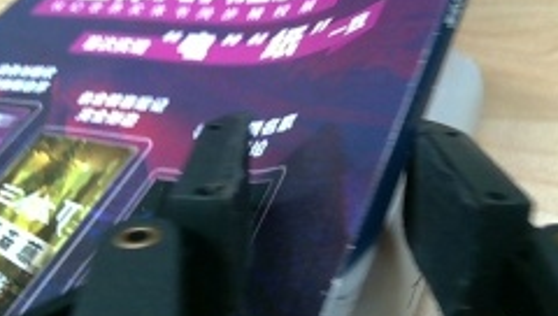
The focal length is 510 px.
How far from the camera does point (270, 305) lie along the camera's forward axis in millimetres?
83

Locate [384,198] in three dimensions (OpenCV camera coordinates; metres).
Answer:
(0.018, 0.007, 0.087)

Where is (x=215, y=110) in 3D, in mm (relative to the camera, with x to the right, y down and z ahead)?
(-16, -12, 130)

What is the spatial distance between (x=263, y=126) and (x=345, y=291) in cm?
4.7

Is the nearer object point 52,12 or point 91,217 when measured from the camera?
point 91,217

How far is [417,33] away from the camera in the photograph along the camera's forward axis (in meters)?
0.10

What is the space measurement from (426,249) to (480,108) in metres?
0.09

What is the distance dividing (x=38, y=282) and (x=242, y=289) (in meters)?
0.05

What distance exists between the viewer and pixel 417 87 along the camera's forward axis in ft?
0.31

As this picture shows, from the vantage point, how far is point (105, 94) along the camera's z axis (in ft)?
0.50

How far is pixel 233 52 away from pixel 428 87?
71 millimetres

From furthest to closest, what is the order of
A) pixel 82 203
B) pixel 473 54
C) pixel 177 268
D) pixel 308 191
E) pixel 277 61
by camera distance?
pixel 473 54
pixel 277 61
pixel 82 203
pixel 308 191
pixel 177 268

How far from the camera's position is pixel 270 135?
0.11 m

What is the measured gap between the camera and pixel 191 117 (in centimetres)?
13.1

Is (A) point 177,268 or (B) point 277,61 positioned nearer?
(A) point 177,268

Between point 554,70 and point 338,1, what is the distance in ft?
0.30

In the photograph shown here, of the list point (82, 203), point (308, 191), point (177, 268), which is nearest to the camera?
point (177, 268)

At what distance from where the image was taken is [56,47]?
7.02 inches

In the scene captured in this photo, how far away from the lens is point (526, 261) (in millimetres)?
68

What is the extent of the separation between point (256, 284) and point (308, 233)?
0.48 inches

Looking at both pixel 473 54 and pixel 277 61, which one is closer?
pixel 277 61

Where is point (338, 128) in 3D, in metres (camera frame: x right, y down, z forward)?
(0.012, -0.006, 0.099)

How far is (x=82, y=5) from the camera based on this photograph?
19.2cm
